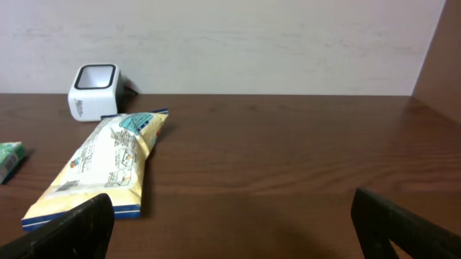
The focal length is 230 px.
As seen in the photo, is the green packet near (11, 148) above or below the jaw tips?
In the photo, the green packet near (11, 148) is above the jaw tips.
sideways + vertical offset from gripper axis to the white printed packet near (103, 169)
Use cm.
It's 16.4 cm left and 10.3 cm down.
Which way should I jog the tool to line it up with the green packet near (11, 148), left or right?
That's left.
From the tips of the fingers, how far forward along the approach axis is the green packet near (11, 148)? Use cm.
Still 22.8 cm.
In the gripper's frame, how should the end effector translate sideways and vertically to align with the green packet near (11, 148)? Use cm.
Move 32.5 cm left and 10.0 cm down.
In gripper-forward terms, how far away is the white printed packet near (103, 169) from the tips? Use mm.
Close to 180 mm.
